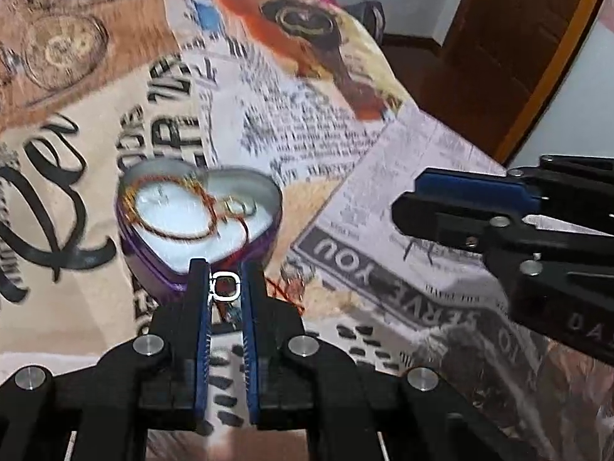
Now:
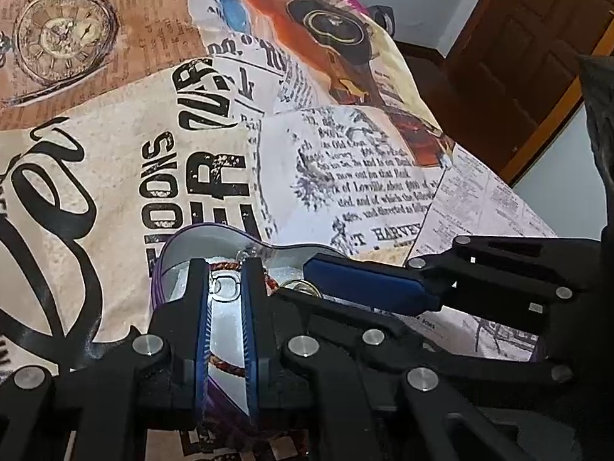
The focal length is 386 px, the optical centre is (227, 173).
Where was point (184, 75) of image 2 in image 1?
[158, 68]
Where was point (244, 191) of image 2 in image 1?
[198, 144]
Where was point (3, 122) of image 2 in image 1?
[17, 121]
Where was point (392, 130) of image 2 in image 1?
[336, 94]
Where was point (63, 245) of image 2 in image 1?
[61, 190]
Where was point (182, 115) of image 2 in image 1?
[150, 94]
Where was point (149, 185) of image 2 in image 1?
[123, 142]
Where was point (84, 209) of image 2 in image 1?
[78, 166]
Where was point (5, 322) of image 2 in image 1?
[16, 242]
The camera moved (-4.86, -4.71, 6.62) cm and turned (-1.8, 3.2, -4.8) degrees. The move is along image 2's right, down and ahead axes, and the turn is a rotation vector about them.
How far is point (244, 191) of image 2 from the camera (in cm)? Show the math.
Match in image 1: (198, 144)
Lens distortion: small
With the camera's turn undone = (198, 144) rotated by (1.8, -3.2, 4.8) degrees = (179, 128)
Shift in x = 179 - 244 = -65 px
Pixels from centre = 179 - 227 = -48 px
Depth = (focal length × move right - pixels from centre × move ahead) / shift = (386 × (-4.86) - (-48) × 6.62) / (-65) = (-1875.96 - (-317.76)) / (-65) = -1558.2 / (-65) = 24.0 cm
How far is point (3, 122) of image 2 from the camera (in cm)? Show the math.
Match in image 1: (17, 121)
Lens distortion: too large to triangulate
Depth by eye ≈ 34.0 cm
